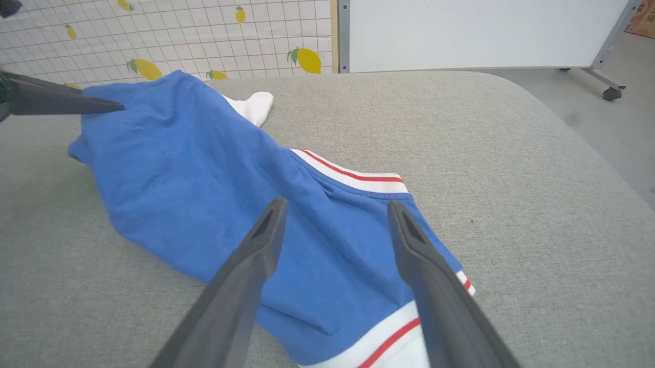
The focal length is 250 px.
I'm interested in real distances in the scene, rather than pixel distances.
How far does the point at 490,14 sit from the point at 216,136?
43.63 inches

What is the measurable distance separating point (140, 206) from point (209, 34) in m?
0.79

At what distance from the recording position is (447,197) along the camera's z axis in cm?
23.4

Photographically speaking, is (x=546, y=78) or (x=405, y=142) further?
(x=546, y=78)

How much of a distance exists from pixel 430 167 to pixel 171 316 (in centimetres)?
25.8

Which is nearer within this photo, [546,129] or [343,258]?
[343,258]

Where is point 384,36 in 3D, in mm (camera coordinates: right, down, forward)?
(213, -551, 930)

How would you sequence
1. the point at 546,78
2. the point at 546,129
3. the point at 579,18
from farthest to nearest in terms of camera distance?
the point at 546,78 → the point at 579,18 → the point at 546,129

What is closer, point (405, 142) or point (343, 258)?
point (343, 258)

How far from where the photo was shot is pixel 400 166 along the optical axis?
0.851ft

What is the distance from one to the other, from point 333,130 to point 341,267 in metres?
0.17

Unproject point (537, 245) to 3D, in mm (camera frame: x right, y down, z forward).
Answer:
(175, 52, 205)

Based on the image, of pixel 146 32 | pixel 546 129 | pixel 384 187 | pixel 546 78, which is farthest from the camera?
pixel 546 78

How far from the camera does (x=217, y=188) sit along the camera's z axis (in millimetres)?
209

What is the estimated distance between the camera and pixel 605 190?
245mm

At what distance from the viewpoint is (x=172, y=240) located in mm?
182

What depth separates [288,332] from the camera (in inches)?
6.22

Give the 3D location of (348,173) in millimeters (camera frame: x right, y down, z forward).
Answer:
(20, -10, 237)

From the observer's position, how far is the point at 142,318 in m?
0.17

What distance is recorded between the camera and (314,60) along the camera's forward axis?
2.702ft

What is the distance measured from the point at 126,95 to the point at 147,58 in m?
0.78

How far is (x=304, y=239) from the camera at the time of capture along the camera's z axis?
193 millimetres

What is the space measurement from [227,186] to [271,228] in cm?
13.6
